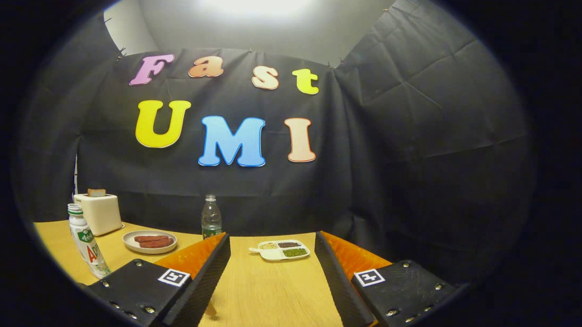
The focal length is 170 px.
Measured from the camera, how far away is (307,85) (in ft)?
3.738

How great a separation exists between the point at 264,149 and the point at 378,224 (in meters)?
0.769

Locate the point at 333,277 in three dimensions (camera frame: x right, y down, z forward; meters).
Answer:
(0.029, 0.082, 0.086)

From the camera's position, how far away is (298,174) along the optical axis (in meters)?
0.976

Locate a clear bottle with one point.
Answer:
(211, 217)

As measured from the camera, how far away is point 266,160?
928 millimetres

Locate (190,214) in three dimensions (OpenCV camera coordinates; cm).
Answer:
(-48.2, 28.5, 71.2)

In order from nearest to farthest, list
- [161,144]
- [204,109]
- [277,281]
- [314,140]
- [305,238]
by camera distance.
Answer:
[277,281] < [305,238] < [161,144] < [204,109] < [314,140]

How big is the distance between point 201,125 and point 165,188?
0.419m

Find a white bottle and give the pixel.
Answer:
(85, 240)

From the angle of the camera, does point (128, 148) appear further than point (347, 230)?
No

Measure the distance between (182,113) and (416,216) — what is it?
1.277 metres

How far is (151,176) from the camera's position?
2.173ft

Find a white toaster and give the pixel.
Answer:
[98, 212]

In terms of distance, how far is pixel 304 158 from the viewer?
1.013m

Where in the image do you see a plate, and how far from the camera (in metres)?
(149, 242), 0.334 metres

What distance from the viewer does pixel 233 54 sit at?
969 mm

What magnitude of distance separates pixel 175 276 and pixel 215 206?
442 mm

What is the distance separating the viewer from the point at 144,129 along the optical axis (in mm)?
677

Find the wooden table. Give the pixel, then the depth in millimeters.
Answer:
(261, 293), 245 millimeters

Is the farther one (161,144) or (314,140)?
(314,140)

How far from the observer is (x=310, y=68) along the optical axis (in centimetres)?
119.2
